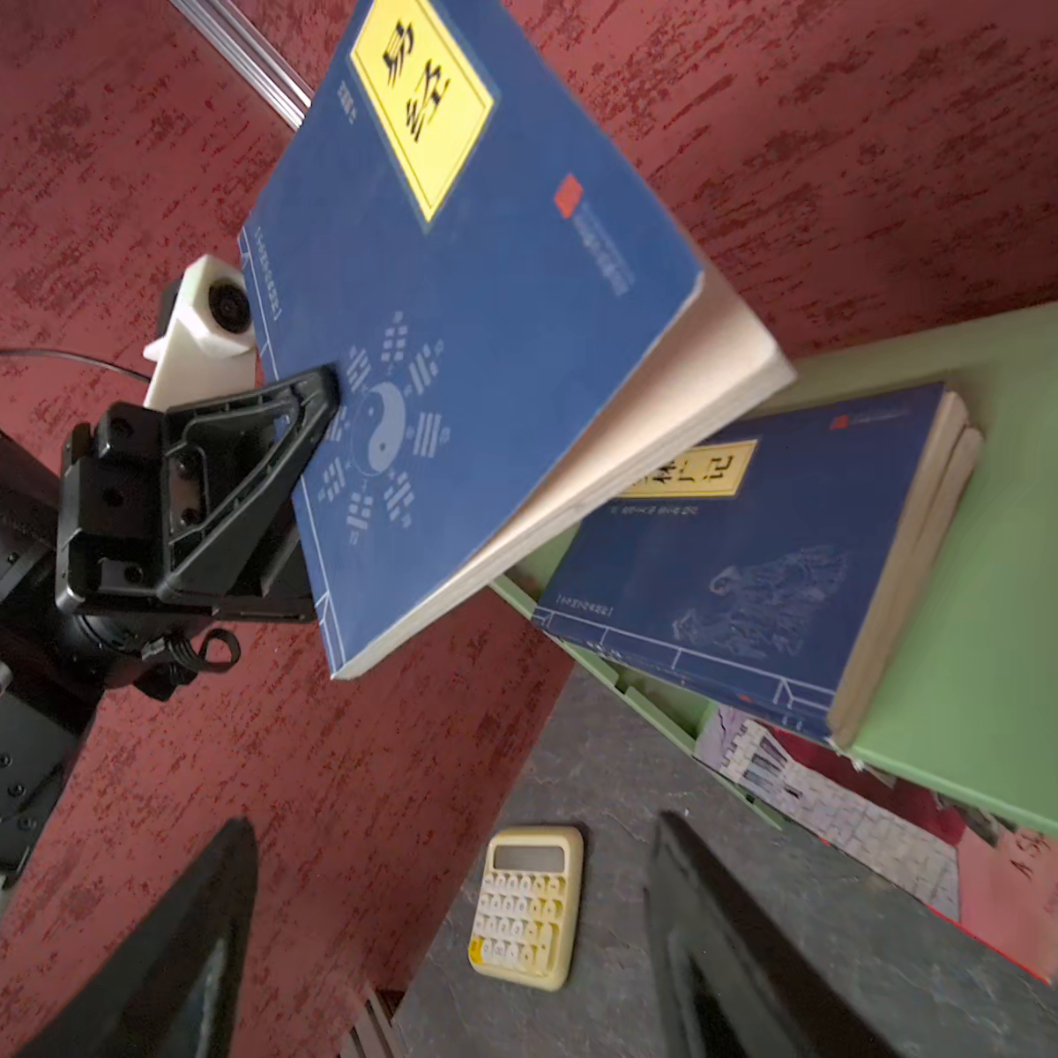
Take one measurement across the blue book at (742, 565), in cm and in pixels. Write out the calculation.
Real size ≈ 13.3 cm
Opposite edges: (691, 689), (809, 408)
Apparent size = sqrt((809 - 691)^2 + (689 - 408)^2) = 305 px
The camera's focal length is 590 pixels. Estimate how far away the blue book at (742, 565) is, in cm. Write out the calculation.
Depth = focal length * real size / apparent size = 590 * 13.3 / 305 = 25.7 cm
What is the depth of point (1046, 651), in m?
0.179
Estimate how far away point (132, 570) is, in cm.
20.1
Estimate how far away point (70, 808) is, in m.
0.582
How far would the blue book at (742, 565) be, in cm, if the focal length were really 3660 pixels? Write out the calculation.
Depth = focal length * real size / apparent size = 3660 * 13.3 / 305 = 159.6 cm
